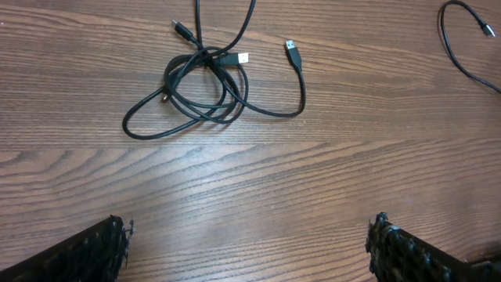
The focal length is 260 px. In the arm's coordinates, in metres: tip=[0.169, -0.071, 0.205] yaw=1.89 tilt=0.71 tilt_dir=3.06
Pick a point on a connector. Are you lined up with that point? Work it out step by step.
Connector: pixel (291, 50)
Going straight down, the gripper lands at: (191, 203)
Error right in the image ≈ 0.132 m
Error up in the image ≈ 0.214 m
Image right, in the arm's axes = (cos(yaw), sin(yaw)) = (cos(1.89), sin(1.89)) = (-0.314, 0.949)
Image up, in the arm's axes = (-sin(yaw), cos(yaw)) = (-0.949, -0.314)
Move = error right · image right + error up · image up = 0.132 · (-0.314, 0.949) + 0.214 · (-0.949, -0.314) = (-0.245, 0.058) m
New position = tip + move = (0.169, -0.071) + (-0.245, 0.058) = (-0.076, -0.013) m
Length of the move = √((-0.245)² + 0.058²) = 0.252 m
Lined up (within 0.02 m)? 0.252 ≥ 0.02, so no
